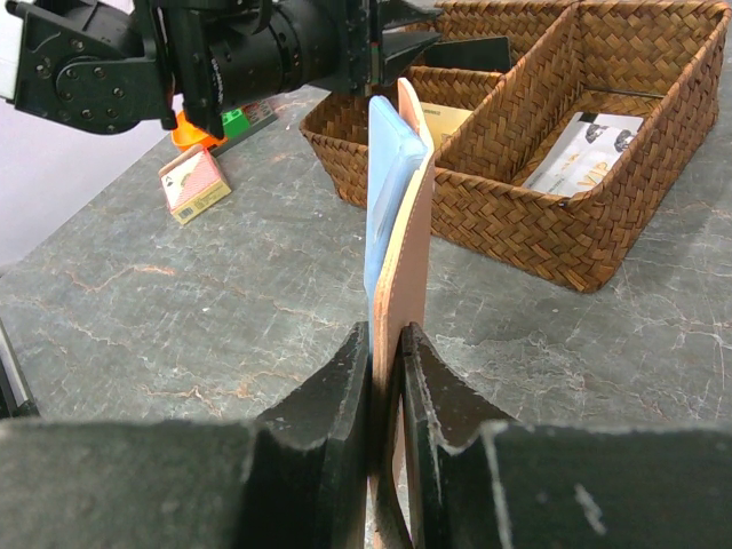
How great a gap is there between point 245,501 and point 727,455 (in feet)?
0.11

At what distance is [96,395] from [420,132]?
1.291 feet

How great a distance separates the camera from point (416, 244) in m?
0.14

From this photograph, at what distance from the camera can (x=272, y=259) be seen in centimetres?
44.8

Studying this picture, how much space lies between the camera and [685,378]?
0.25 m

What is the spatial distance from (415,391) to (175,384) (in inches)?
13.88

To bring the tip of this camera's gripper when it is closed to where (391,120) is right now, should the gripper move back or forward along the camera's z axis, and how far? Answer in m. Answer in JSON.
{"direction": "forward", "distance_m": 0.035}

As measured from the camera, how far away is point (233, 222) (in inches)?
20.12

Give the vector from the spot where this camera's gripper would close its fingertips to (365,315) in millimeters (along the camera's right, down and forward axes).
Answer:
(-6, 12, 213)

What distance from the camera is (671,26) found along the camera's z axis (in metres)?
0.32

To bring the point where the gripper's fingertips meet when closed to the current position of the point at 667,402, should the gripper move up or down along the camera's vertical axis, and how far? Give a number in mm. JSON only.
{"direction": "down", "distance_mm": 48}

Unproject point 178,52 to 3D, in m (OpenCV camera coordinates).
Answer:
(-0.108, -0.130, 0.293)

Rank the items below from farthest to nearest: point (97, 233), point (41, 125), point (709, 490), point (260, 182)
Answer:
1. point (41, 125)
2. point (97, 233)
3. point (260, 182)
4. point (709, 490)

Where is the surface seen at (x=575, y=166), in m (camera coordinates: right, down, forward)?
(0.156, -0.080, 0.358)

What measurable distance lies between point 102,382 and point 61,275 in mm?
221

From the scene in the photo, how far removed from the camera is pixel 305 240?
44.5 centimetres

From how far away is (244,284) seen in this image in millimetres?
443

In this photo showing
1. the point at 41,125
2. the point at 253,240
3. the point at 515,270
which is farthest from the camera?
the point at 41,125

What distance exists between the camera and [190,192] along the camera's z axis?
54.7 centimetres

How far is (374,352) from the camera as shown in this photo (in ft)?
0.38

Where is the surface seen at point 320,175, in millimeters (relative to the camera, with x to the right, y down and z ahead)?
(-44, -99, 499)

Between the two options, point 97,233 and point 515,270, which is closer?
point 515,270

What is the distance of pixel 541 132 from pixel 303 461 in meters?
0.39

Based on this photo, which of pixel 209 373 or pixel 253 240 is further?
pixel 253 240

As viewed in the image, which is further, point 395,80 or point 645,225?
point 395,80

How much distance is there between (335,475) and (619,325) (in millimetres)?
263

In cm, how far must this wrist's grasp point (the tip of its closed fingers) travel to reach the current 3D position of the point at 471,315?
18.6
